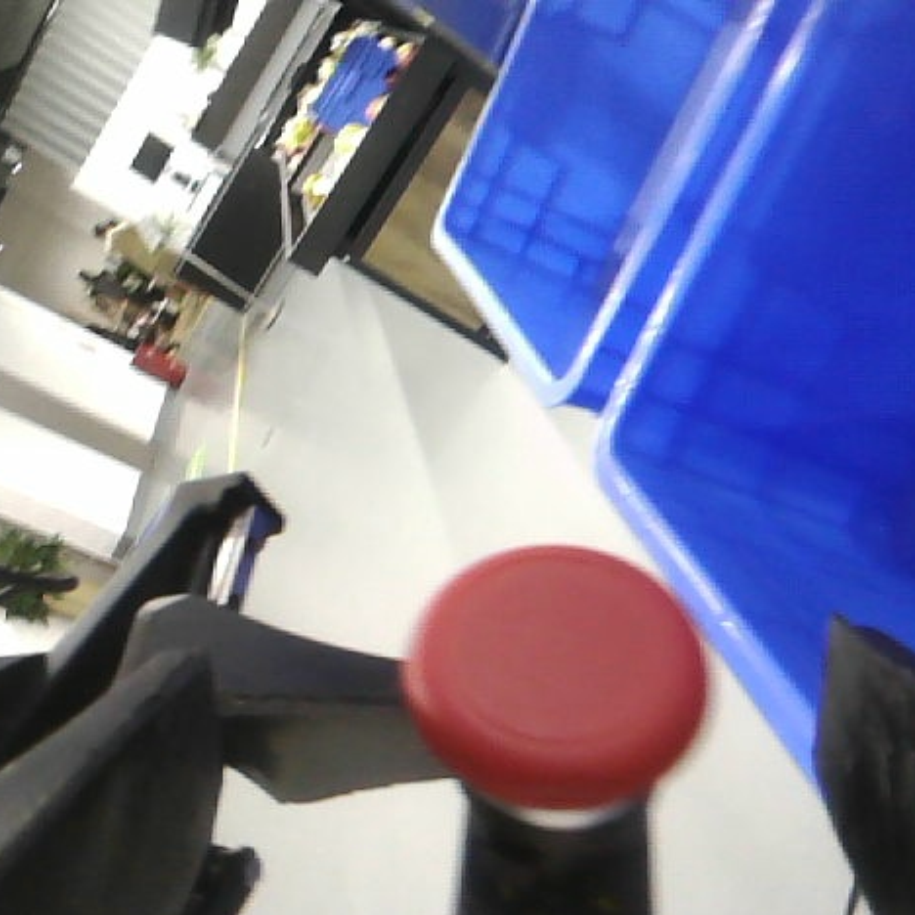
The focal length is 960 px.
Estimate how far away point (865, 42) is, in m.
0.38
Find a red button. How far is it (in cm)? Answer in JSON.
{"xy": [554, 669], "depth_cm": 11.8}
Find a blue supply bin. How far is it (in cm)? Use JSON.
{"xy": [853, 429], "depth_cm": 45.4}
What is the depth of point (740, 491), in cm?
44.9
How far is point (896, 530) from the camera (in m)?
0.47
